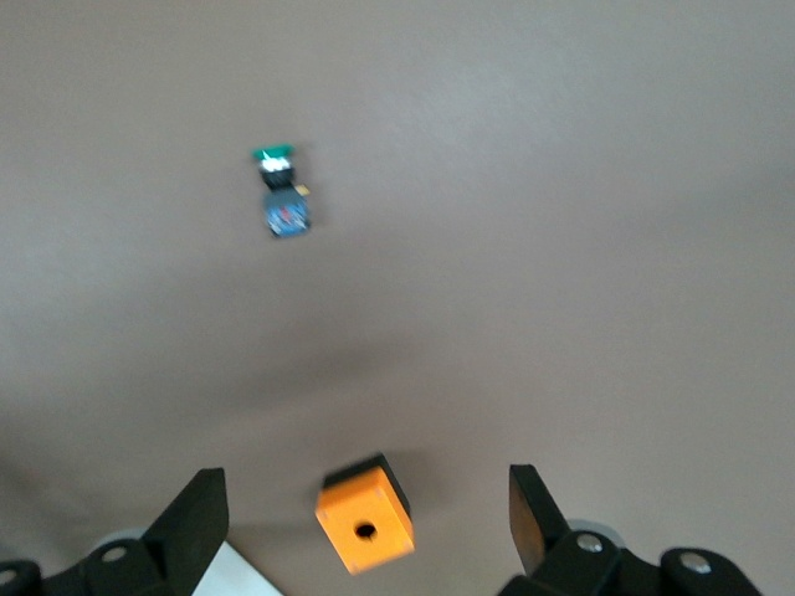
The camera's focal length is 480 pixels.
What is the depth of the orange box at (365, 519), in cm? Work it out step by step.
True size ≈ 9.9 cm
Edges: (345, 469), (383, 563)
Size in the image = √((383 − 345)² + (563 − 469)²) = 101 px
Depth = focal length × true size ÷ size in the image = 480 × 9.9 ÷ 101 = 47.0 cm
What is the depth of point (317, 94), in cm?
43.0
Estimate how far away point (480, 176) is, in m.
0.451
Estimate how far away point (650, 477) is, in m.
0.535
